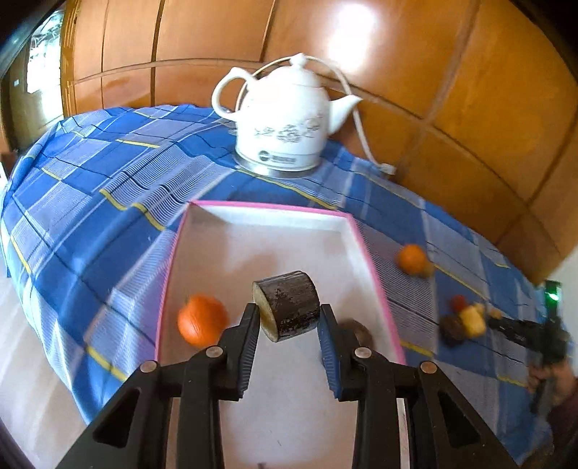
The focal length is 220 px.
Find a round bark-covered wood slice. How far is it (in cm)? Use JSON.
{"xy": [288, 300], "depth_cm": 11.1}
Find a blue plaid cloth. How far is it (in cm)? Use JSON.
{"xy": [101, 272], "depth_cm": 15.9}
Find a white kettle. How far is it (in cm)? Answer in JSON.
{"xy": [285, 119], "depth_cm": 26.8}
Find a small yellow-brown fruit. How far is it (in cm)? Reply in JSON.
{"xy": [472, 316], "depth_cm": 21.5}
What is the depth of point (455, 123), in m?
0.31
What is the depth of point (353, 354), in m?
0.07
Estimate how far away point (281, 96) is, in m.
0.25
